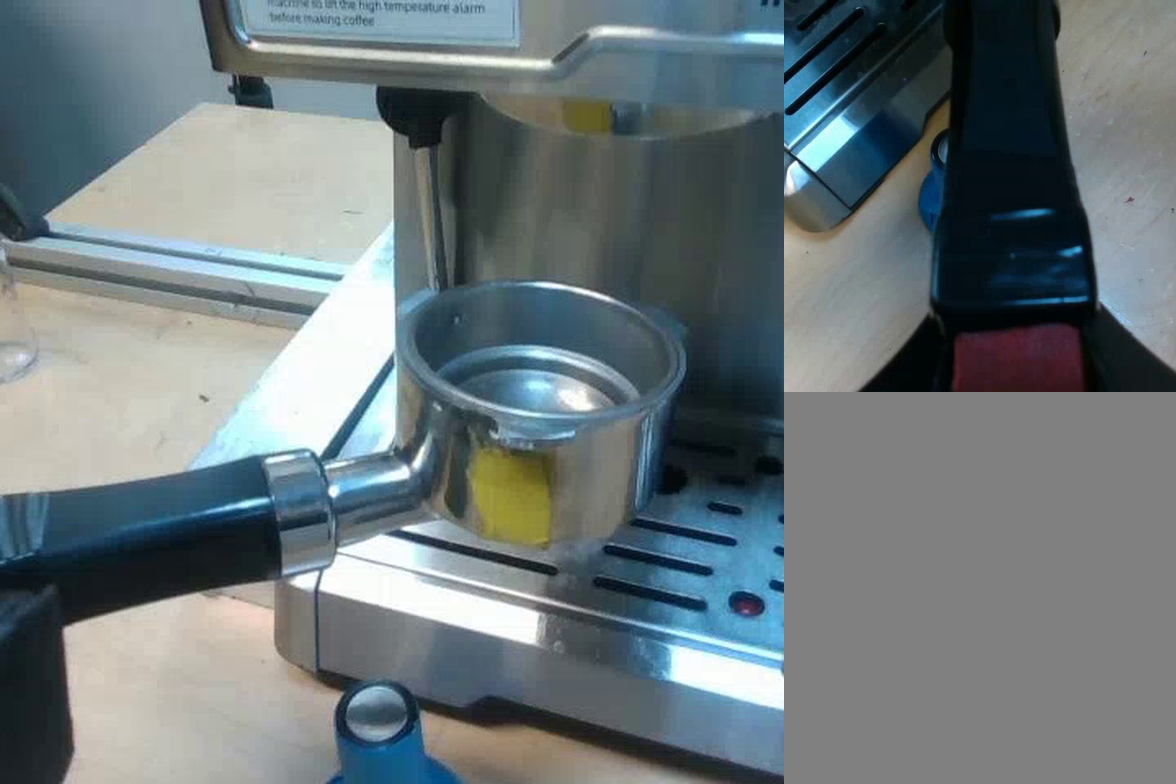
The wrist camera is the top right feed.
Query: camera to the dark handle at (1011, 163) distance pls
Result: 8.2 centimetres
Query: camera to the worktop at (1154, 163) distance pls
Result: 28.7 centimetres
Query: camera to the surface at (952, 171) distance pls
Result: 8.3 centimetres
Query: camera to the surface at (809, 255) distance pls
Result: 27.2 centimetres
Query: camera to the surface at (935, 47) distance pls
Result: 25.7 centimetres
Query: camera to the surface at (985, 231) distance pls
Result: 7.6 centimetres
